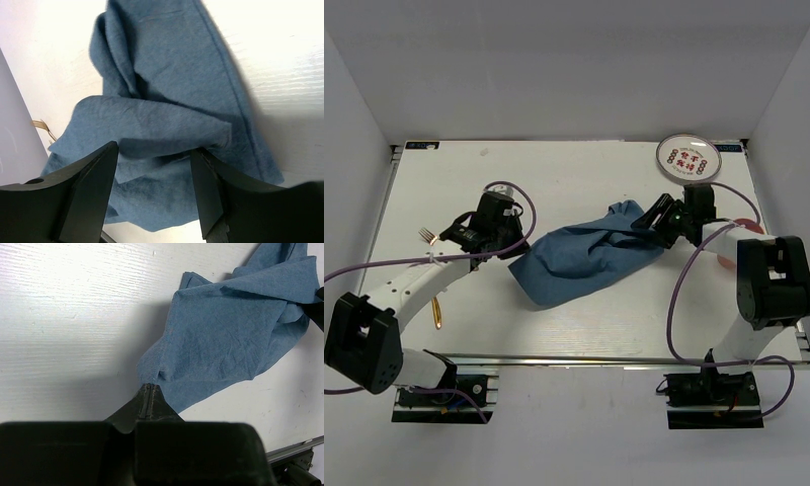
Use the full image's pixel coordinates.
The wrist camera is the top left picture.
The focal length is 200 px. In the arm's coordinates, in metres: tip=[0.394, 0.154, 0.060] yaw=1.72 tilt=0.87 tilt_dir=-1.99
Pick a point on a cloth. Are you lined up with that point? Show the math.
Cloth: pixel (162, 76)
Where the gripper would land if lowered vertically: (153, 146)
Offset right in the image ≈ -0.030 m, ignoring height (the point only appears right of the landing spot because of the viewpoint)
Offset up in the image ≈ 0.042 m
Image right, in the arm's axes = (cos(yaw), sin(yaw)) = (cos(1.72), sin(1.72)) = (-0.149, 0.989)
Image up, in the arm's axes = (-sin(yaw), cos(yaw)) = (-0.989, -0.149)
Move = offset right × image right + offset up × image up = -0.030 × (-0.149, 0.989) + 0.042 × (-0.989, -0.149) = (-0.037, -0.036) m
Goal = tip + move = (0.394, 0.154) + (-0.037, -0.036) = (0.357, 0.118) m
Distance to move = √((-0.037)² + (-0.036)²) = 0.052 m
Lined up (within 0.02 m)? 0.052 ≥ 0.02, so no
